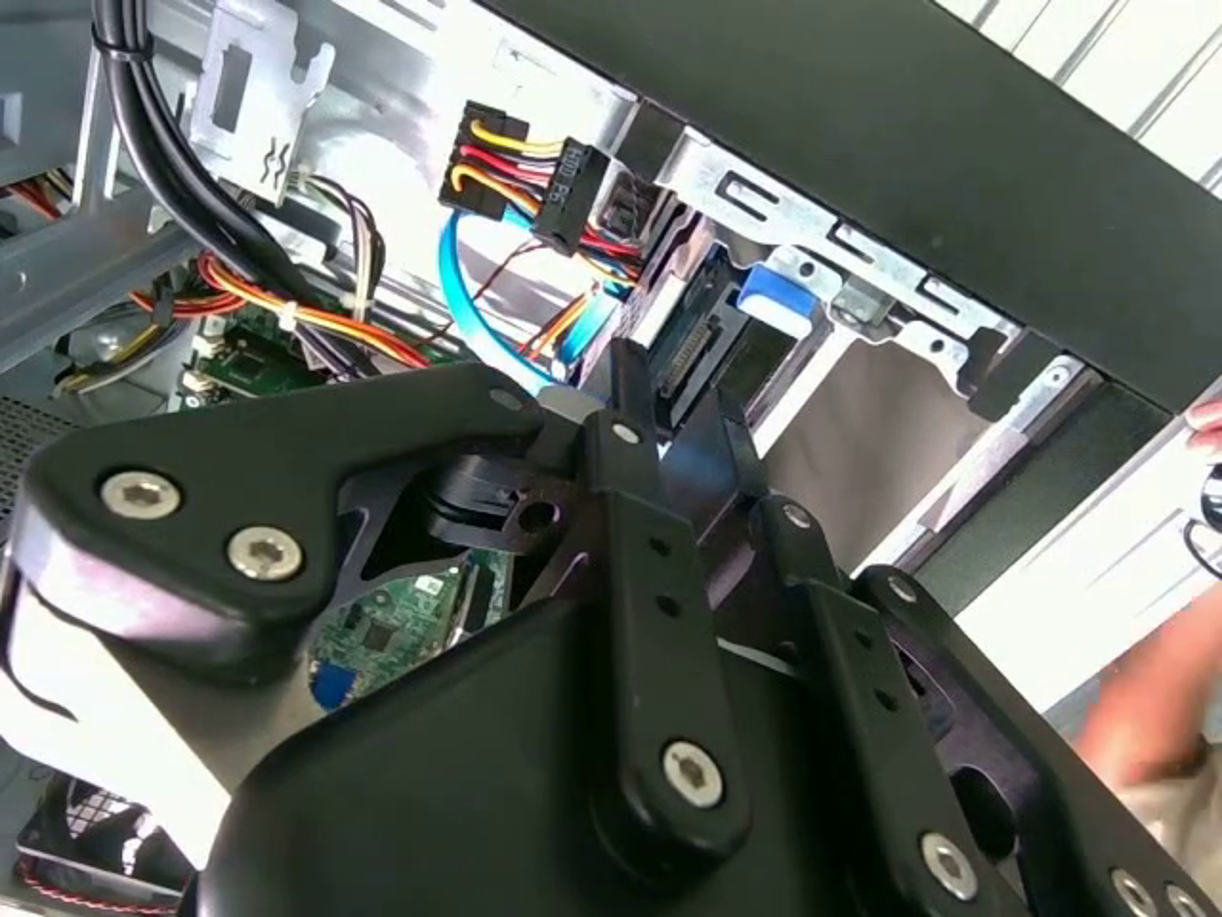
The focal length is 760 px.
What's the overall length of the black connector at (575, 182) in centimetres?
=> approximately 1.9 centimetres
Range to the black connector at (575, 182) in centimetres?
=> approximately 14.2 centimetres
